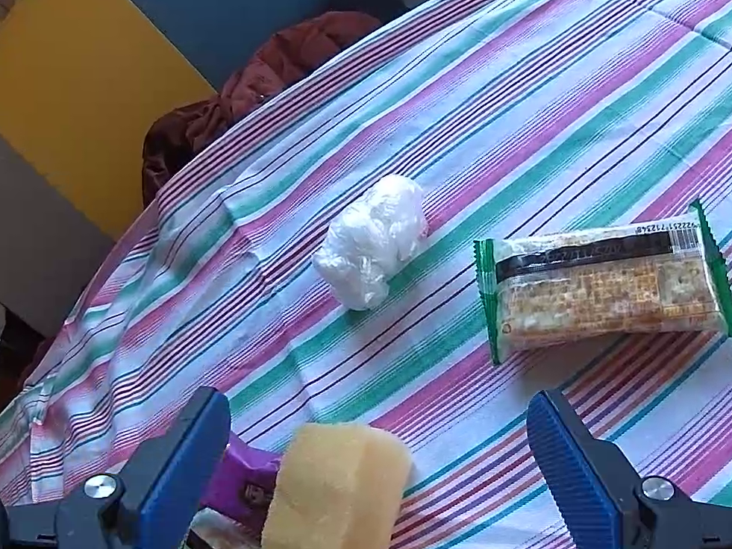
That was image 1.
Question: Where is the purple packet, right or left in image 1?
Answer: Left

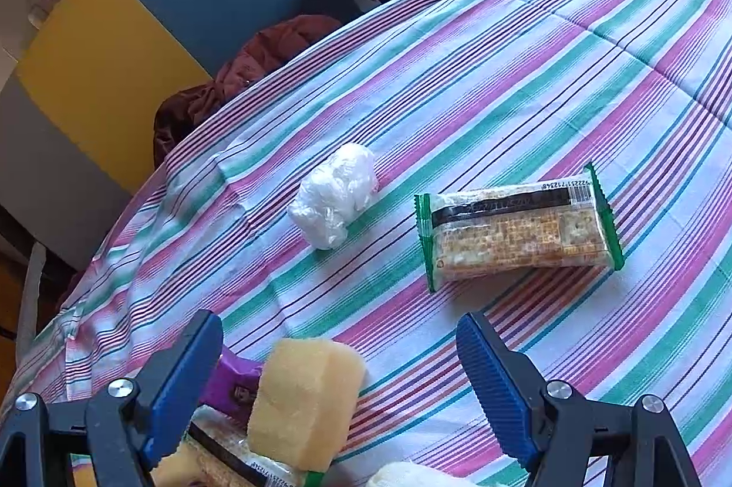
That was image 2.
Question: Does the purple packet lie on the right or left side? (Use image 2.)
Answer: Left

